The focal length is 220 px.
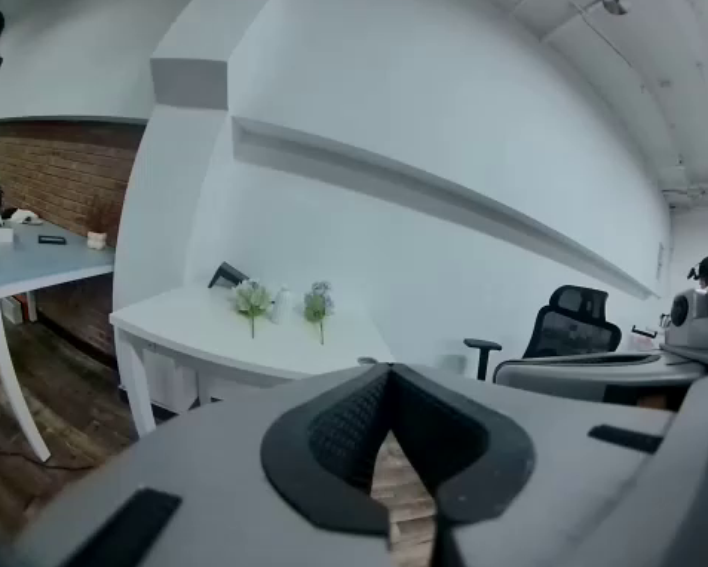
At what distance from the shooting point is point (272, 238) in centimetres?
102.4

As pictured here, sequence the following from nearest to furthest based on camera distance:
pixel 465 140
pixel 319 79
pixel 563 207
pixel 319 79 < pixel 465 140 < pixel 563 207

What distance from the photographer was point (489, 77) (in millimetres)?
813

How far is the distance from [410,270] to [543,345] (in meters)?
0.935

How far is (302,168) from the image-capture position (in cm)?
98.0

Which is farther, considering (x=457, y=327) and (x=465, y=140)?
(x=457, y=327)

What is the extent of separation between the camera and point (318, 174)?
99.4 cm

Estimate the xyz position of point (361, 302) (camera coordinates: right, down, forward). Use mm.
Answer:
(36, 94, 1127)

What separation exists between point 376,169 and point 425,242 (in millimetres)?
453

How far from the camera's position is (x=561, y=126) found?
907mm

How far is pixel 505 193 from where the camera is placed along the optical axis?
94.5cm

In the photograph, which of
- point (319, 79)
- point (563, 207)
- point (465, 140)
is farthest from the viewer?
point (563, 207)

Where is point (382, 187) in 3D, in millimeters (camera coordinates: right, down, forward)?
(132, -475, 1037)

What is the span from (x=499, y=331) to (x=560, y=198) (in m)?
0.974

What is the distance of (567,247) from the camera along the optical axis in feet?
4.100

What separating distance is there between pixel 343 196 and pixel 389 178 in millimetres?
252

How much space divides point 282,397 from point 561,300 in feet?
4.726

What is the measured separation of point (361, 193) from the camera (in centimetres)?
103.3

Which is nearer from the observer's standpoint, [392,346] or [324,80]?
[324,80]

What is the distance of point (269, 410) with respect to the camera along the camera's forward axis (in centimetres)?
7.4

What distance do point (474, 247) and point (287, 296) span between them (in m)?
1.024

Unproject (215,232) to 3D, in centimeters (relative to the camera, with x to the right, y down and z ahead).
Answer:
(-65.7, -22.5, 98.1)
